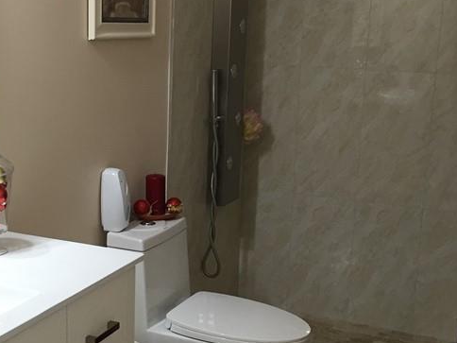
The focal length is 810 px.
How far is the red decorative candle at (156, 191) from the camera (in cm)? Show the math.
Opposite edges: (155, 173), (155, 215)
Real size ≈ 15.4 cm
Size in pixels = 215 - 173 = 42 px
Depth = focal length * real size / size in pixels = 810 * 15.4 / 42 = 297.0 cm
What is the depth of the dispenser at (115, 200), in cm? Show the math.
Opposite edges: (114, 168), (116, 232)
Real size ≈ 21.5 cm
Size in pixels = sqrt((116 - 114)^2 + (232 - 168)^2) = 64 px
Depth = focal length * real size / size in pixels = 810 * 21.5 / 64 = 272.1 cm
